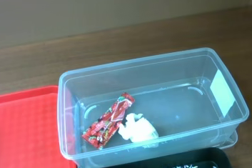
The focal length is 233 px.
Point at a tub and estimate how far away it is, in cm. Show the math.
Location: (230, 95)
Edge pixels: (57, 123), (241, 93)
Size in the image = sqrt((241 - 57)^2 + (123 - 93)^2) = 186 px
Physical size: about 31.6 cm
Distance = focal length * physical size / size in the image = 233 * 31.6 / 186 = 39.6 cm
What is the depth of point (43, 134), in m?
0.476
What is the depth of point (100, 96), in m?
0.510
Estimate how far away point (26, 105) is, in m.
0.516
